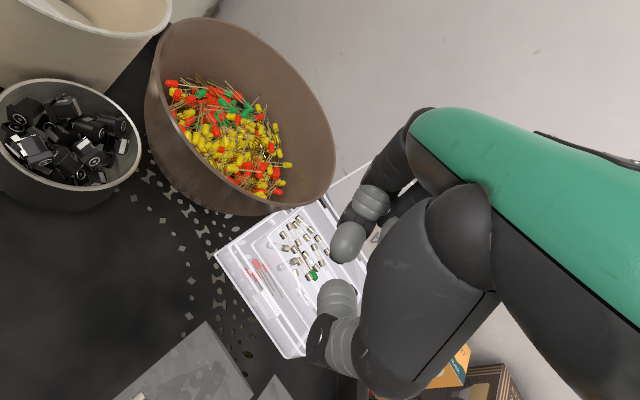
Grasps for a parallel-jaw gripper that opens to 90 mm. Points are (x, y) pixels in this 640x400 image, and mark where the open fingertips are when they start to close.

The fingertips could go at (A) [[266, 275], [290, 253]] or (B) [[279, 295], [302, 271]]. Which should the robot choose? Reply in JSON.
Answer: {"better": "B", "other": "slips"}

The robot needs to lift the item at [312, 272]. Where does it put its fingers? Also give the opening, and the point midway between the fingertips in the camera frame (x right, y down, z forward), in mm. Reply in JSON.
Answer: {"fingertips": [[280, 268], [302, 297]], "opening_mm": 31, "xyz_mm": [-24, 70, 295]}

